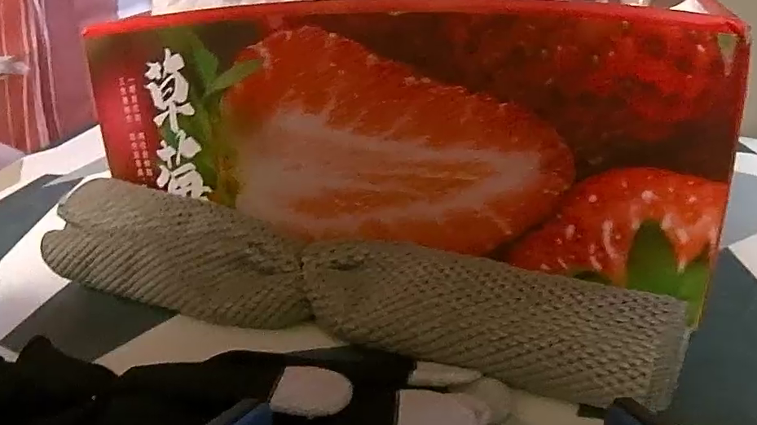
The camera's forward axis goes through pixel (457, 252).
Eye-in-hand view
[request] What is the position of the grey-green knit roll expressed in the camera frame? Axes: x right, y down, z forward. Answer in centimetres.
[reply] -2.0, 1.3, 23.6
